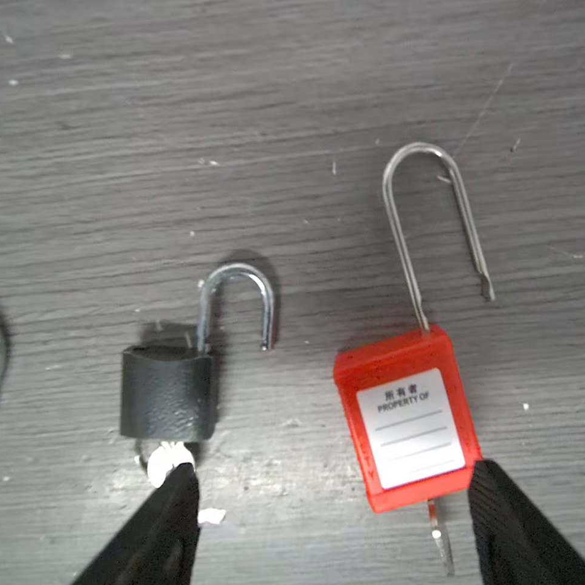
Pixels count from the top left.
- Which sideways direction is toward the red padlock seen at column 409, row 418 for the gripper, left or right?
- Right
- is the black padlock seen at column 168, row 396 left of my fingertips? Reply YES or NO.
- YES
